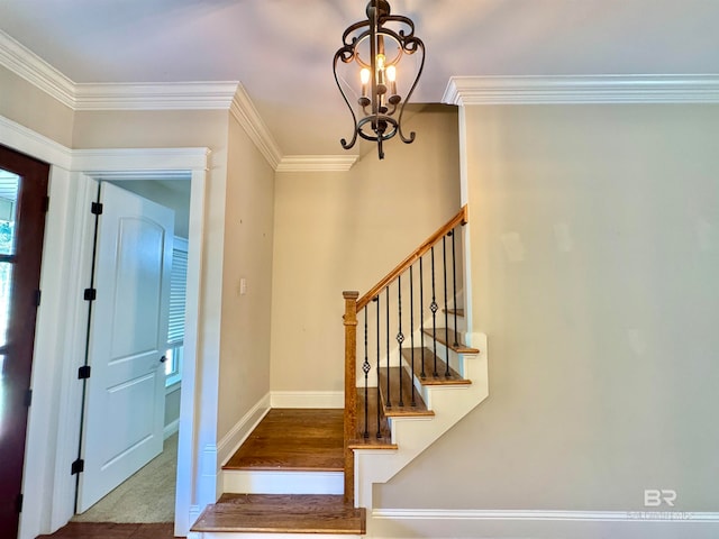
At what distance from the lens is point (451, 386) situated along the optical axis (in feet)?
6.95

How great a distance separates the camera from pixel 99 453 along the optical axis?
7.59 ft

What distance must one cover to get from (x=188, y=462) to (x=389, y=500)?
126 cm

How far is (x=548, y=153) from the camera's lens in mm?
2291

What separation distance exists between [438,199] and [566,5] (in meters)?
1.78

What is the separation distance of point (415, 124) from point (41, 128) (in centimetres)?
282

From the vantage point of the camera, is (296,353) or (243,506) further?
(296,353)

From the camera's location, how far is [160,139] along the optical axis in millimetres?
2266

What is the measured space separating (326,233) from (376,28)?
2.19 meters

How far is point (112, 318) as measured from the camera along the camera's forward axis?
242cm

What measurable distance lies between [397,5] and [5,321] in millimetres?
2687

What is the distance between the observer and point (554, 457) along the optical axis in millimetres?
2115

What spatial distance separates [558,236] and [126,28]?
2.79m

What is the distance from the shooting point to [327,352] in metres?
3.35

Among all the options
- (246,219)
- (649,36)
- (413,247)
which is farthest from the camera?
(413,247)

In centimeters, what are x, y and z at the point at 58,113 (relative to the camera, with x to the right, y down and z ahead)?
(-194, -100, 218)

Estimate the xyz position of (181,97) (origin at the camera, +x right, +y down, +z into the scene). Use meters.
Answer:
(-1.19, -1.16, 2.27)

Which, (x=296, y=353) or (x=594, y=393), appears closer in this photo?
(x=594, y=393)

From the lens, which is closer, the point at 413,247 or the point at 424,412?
the point at 424,412

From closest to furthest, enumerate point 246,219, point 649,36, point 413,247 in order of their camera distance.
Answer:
point 649,36 → point 246,219 → point 413,247

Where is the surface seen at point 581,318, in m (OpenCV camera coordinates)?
(1.43, 0.31, 2.18)

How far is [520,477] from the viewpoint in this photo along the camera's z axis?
211cm

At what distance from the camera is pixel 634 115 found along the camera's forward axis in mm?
2281
